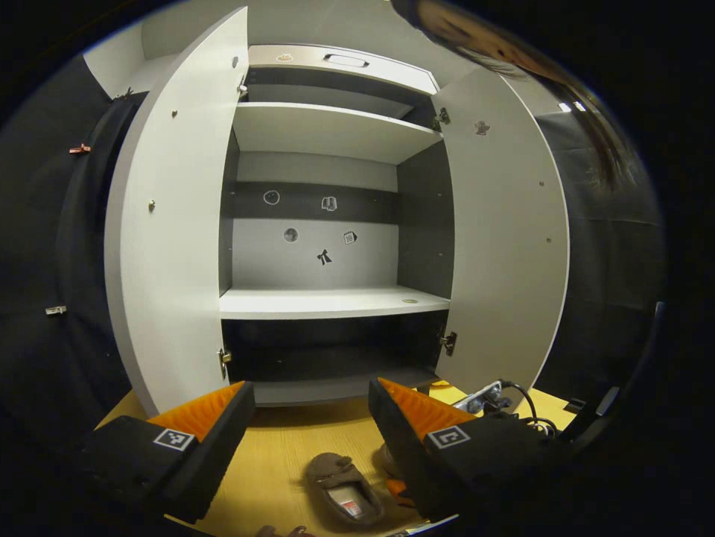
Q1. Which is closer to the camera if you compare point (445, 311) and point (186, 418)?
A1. point (186, 418)

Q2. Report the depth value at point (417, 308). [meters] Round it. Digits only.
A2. 0.46

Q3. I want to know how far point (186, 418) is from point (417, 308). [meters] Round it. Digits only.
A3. 0.43

